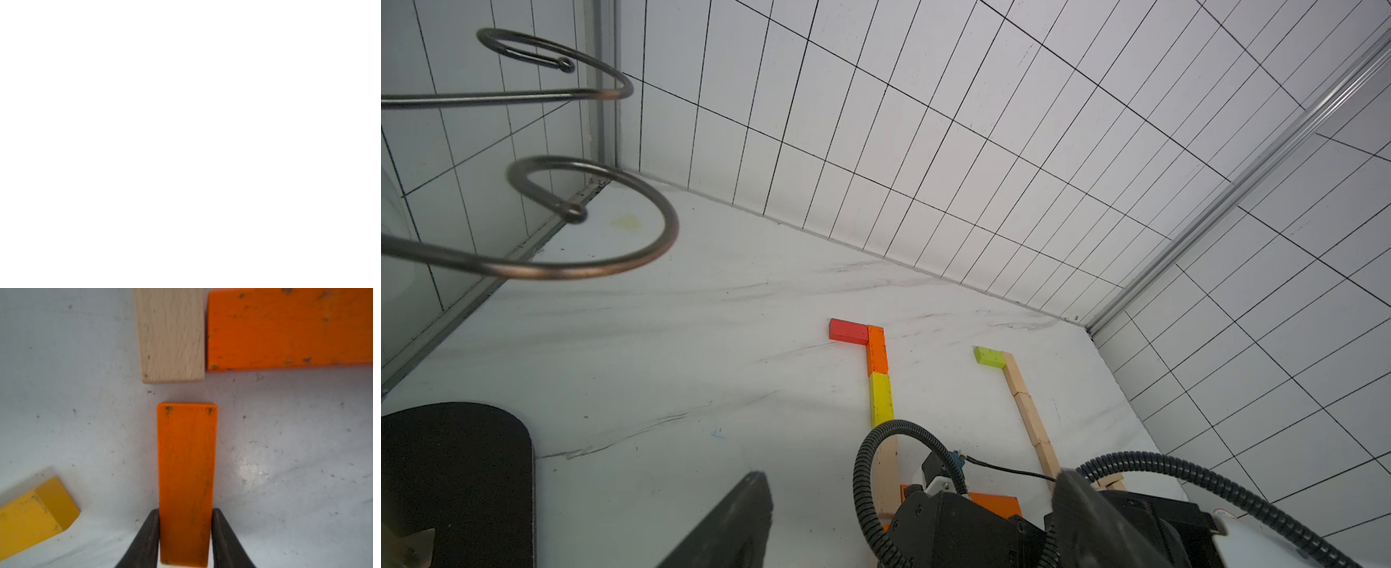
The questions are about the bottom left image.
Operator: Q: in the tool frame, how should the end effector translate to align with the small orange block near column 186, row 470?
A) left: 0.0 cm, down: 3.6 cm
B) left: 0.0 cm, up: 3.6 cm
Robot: B
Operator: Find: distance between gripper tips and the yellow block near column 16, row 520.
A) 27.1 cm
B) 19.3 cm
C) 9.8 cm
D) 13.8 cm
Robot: C
